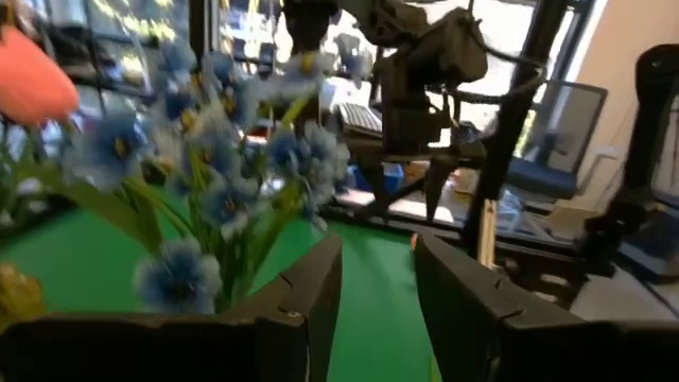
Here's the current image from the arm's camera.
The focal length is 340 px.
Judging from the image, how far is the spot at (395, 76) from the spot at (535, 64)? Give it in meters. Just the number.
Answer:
0.27
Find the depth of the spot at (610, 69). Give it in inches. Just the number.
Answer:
103
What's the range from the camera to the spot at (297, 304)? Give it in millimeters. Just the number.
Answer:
65
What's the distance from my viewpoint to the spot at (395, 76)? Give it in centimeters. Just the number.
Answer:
41
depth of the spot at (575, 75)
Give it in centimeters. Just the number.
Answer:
268
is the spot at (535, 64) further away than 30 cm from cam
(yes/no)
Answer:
Yes.
